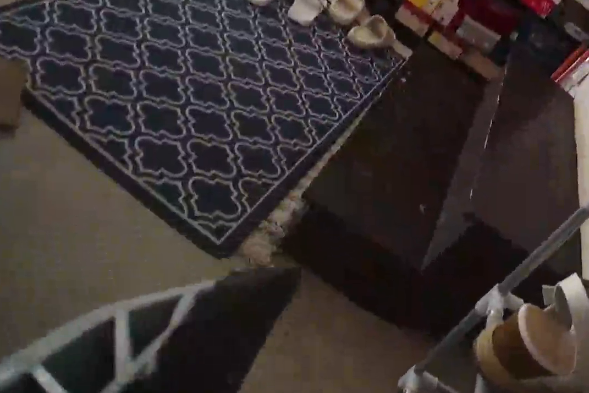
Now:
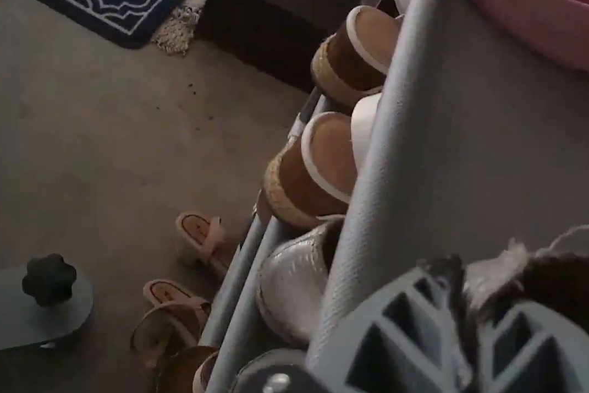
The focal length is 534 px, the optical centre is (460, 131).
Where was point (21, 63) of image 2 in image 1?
[116, 262]
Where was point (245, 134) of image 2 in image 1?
[316, 354]
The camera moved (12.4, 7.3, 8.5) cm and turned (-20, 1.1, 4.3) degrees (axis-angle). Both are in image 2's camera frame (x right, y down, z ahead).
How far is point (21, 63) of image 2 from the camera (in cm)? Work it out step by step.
In image 1: (116, 262)
Lens distortion: too large to triangulate
Depth ≈ 77.6 cm
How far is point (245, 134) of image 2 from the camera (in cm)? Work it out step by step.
In image 1: (316, 354)
Lens distortion: too large to triangulate
Depth ≈ 94.4 cm
